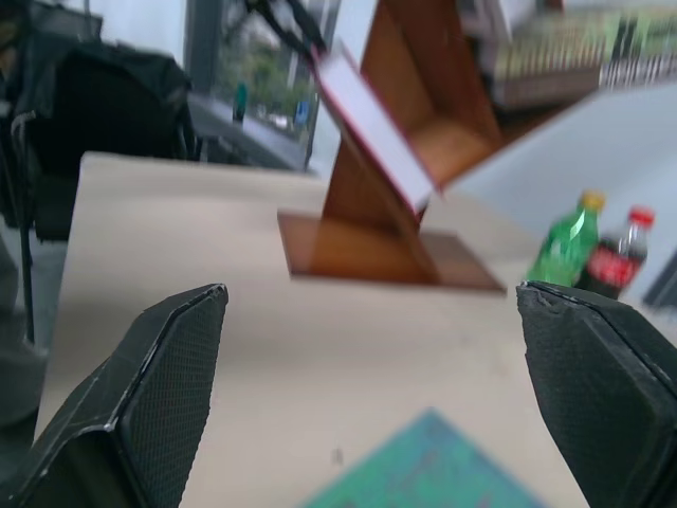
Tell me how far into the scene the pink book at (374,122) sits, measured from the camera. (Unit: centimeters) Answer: about 37.2 centimeters
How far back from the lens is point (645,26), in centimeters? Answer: about 40.1 centimeters
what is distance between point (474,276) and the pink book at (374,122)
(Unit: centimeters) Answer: about 30.0 centimeters
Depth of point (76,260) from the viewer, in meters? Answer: about 0.413 meters
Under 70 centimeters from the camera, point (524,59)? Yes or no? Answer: yes
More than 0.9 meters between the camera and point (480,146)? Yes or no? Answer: no
